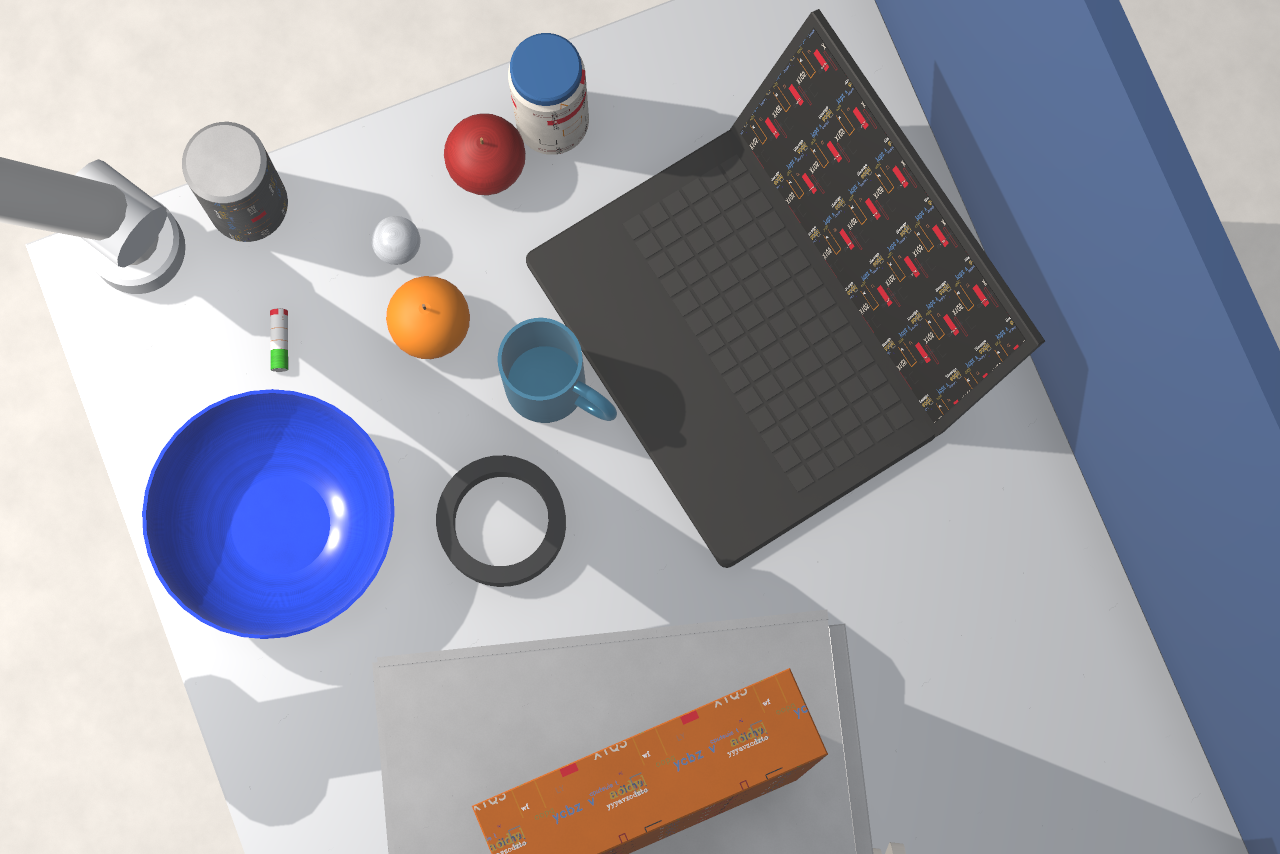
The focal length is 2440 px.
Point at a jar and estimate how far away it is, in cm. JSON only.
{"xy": [549, 93], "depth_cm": 188.5}
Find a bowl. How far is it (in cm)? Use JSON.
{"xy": [268, 514], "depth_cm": 195.9}
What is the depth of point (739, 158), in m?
2.004
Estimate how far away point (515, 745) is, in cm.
158.5
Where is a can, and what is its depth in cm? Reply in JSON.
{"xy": [235, 181], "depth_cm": 188.9}
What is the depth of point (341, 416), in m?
1.911
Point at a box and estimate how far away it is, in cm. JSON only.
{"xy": [661, 777], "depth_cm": 129.4}
